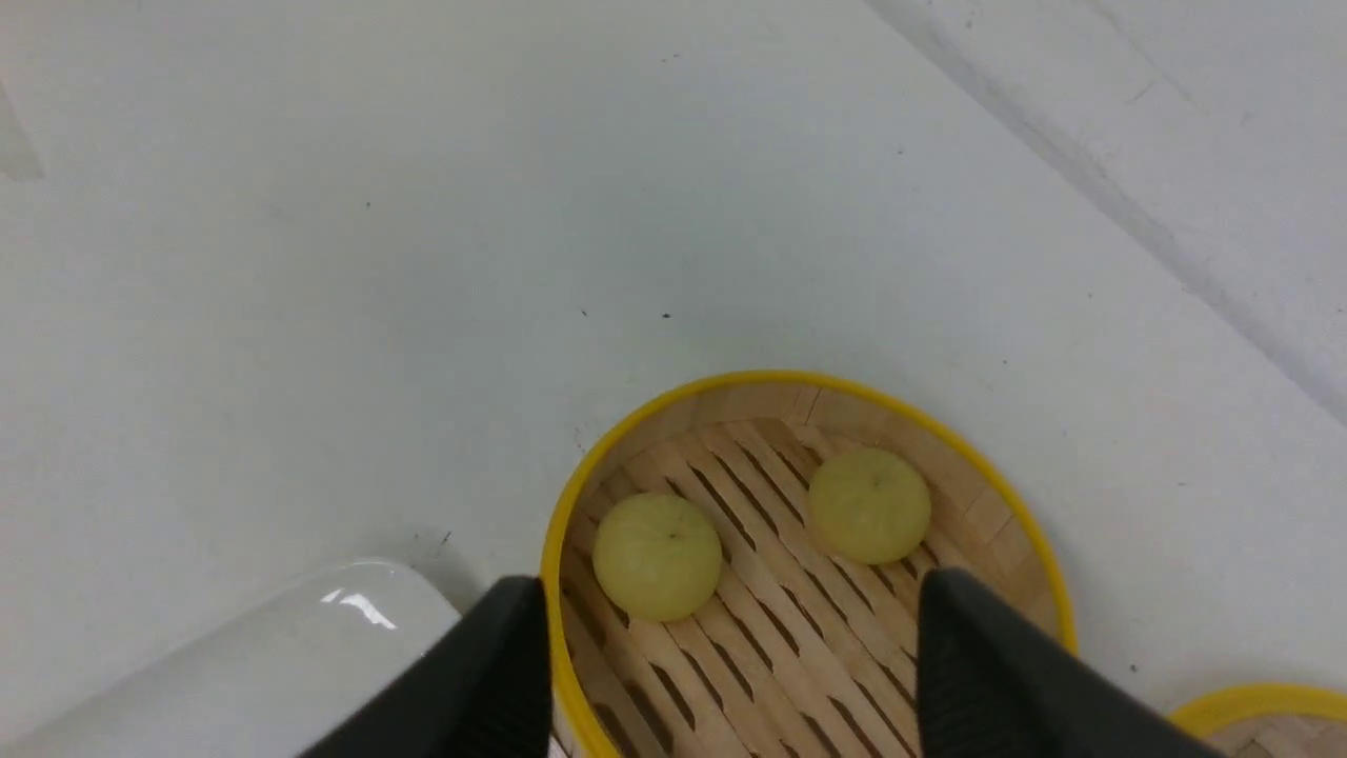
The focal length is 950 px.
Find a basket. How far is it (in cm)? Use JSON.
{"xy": [779, 675], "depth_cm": 41.0}
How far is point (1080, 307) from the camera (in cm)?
61.3
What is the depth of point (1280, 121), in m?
0.567
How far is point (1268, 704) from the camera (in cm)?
44.2
